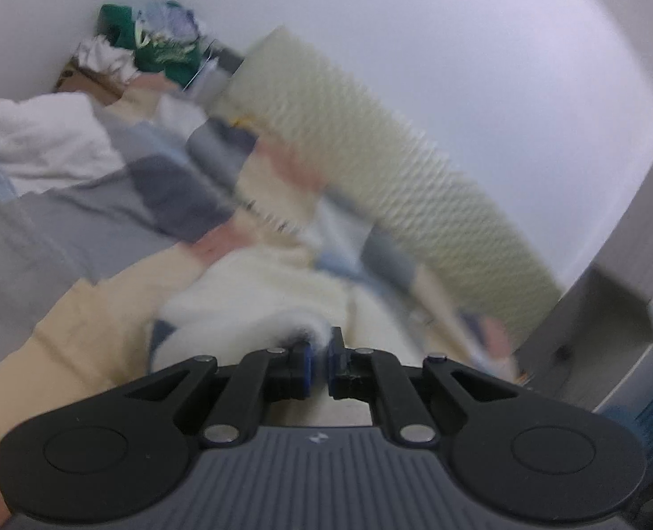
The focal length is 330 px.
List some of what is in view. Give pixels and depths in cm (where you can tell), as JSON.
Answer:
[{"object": "patchwork bedspread", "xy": [76, 227], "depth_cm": 35.8}, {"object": "quilted cream headboard", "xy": [388, 165], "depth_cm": 129.6}, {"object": "grey cabinet", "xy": [610, 299]}, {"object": "white folded cloth", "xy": [241, 298]}]

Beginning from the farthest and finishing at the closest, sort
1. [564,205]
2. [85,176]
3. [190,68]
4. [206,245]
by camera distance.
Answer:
1. [564,205]
2. [190,68]
3. [206,245]
4. [85,176]

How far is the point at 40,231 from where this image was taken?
29.3 centimetres

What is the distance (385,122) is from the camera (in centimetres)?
124.4

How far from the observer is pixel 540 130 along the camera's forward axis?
1293 millimetres

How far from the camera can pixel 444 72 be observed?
1.24 m

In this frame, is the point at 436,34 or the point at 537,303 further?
the point at 537,303

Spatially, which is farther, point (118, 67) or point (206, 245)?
point (118, 67)

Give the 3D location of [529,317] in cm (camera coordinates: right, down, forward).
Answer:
(108.0, 28.2, 152.2)

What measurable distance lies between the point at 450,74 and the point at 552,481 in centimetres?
157.3

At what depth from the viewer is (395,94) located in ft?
4.20

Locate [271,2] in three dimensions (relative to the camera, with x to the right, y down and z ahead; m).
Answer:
(-0.244, -1.175, 1.139)

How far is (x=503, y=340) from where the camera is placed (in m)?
1.22

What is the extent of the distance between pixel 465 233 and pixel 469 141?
0.42 meters

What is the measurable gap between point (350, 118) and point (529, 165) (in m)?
0.91

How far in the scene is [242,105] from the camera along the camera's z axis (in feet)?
3.97

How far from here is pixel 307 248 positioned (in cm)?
84.4

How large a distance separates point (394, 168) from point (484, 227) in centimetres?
49.3
